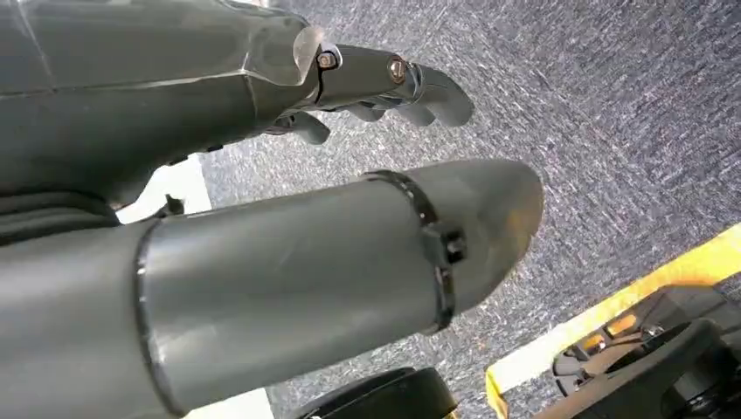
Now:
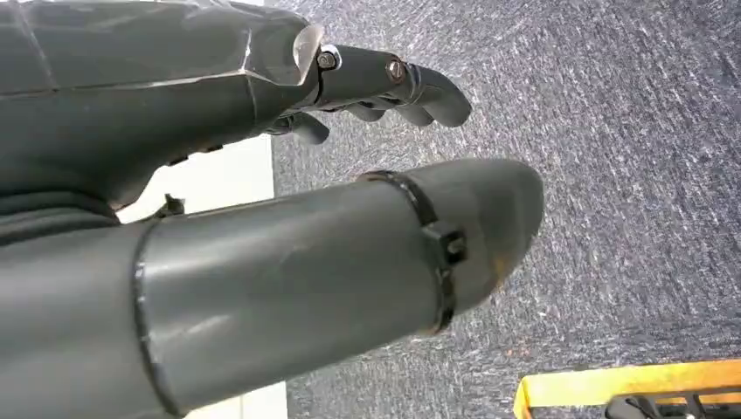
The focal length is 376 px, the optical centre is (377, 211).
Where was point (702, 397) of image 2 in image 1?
[610, 328]
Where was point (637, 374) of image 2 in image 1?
[566, 330]
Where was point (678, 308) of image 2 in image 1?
[574, 264]
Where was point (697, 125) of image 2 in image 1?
[538, 123]
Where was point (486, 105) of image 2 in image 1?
[390, 149]
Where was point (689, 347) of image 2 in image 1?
[592, 293]
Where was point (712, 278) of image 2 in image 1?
[587, 233]
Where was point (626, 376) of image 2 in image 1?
[559, 335]
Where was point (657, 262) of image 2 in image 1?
[549, 233]
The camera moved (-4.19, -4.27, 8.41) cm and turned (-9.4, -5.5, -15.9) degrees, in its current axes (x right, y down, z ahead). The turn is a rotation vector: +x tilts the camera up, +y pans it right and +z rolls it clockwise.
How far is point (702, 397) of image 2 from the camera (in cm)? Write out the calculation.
Same point in image 1: (610, 328)
Lens distortion: small
With the camera's turn undone = (610, 328) rotated by (9.4, 5.5, 15.9) degrees = (615, 333)
Parallax in x = 615 − 702 = -87 px
Pixels from centre = 615 − 377 = 238 px
Depth = (focal length × move right − pixels from centre × move ahead) ÷ parallax = (376 × (-4.19) − 238 × 8.41) ÷ (-87) = (-1575.44 − 2001.58) ÷ (-87) = -3577.02 ÷ (-87) = 41.1 cm
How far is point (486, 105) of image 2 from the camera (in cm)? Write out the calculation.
Same point in image 1: (390, 149)
Lens distortion: small
With the camera's turn undone = (390, 149) rotated by (9.4, 5.5, 15.9) degrees = (453, 95)
Parallax in x = 453 − 486 = -33 px
Pixels from centre = 453 − 377 = 76 px
Depth = (focal length × move right − pixels from centre × move ahead) ÷ parallax = (376 × (-4.19) − 76 × 8.41) ÷ (-33) = (-1575.44 − 639.16) ÷ (-33) = -2214.6 ÷ (-33) = 67.1 cm
